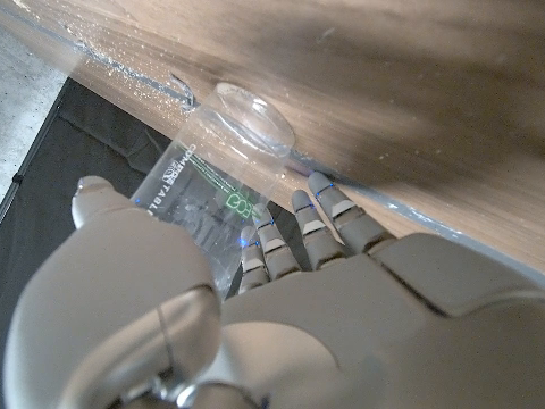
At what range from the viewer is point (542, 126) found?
0.229 feet

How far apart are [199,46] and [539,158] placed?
134mm

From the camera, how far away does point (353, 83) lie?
0.298 feet

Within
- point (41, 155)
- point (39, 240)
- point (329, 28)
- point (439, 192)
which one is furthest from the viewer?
point (41, 155)

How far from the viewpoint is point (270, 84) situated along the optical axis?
0.393 feet

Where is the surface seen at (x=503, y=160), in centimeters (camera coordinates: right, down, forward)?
(7.0, -1.2, 8.6)

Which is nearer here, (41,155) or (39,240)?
(39,240)

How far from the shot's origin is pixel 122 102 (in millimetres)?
475

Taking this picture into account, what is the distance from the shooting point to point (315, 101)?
4.45 inches

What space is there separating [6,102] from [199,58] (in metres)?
0.90

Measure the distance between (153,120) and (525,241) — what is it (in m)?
0.48

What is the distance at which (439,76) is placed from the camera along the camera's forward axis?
0.07 meters

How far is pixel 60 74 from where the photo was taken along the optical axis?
28.64 inches

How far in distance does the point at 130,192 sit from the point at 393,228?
1.865 ft

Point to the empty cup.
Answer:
(219, 170)

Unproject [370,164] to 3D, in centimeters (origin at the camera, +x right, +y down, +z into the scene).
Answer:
(4.9, -1.9, 13.4)

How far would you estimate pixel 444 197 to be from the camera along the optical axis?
123 millimetres

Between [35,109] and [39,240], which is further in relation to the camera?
[35,109]
